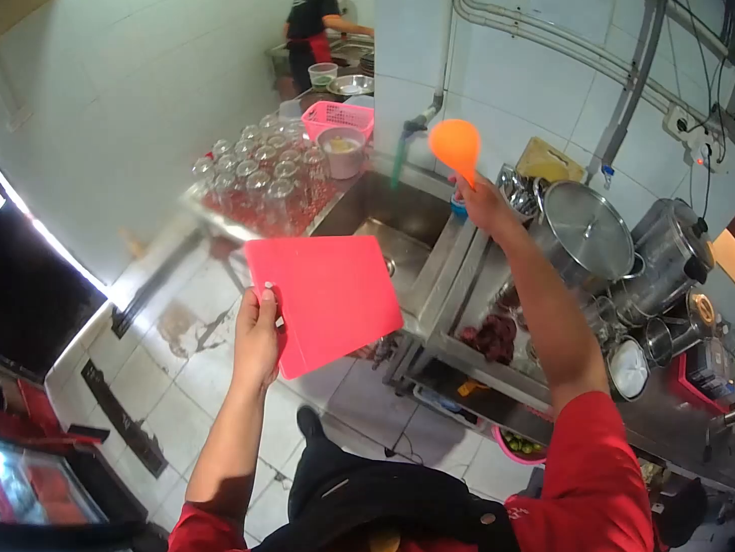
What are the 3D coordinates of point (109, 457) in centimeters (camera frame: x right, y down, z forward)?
(-146.0, 107.3, 108.5)

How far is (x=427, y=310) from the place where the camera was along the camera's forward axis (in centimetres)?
80.7

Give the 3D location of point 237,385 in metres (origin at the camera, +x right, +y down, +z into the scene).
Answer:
(-0.162, 0.139, 0.350)

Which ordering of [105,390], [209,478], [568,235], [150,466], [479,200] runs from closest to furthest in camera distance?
[209,478]
[479,200]
[568,235]
[150,466]
[105,390]

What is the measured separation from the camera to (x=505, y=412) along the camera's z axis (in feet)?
3.538

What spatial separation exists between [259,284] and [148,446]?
5.459 feet

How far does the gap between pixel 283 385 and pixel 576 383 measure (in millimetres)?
1525

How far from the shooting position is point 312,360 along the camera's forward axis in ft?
1.451

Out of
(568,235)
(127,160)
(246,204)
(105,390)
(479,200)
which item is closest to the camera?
(479,200)

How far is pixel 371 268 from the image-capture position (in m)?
0.611

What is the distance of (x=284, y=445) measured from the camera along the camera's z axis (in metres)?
1.300

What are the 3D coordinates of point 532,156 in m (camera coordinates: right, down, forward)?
(0.496, -0.348, 0.783)

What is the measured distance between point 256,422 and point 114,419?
5.823ft

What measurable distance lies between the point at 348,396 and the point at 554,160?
1372 millimetres

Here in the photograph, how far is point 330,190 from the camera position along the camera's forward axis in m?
1.042

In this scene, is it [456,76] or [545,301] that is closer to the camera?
[545,301]

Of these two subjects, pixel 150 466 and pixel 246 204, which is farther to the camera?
pixel 150 466

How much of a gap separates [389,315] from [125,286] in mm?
2146

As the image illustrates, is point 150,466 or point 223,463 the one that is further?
point 150,466

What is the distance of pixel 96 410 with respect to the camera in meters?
1.261

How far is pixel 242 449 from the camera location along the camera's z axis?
1.119ft

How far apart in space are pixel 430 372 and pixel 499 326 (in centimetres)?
37.5

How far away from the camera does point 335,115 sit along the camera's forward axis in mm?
1219
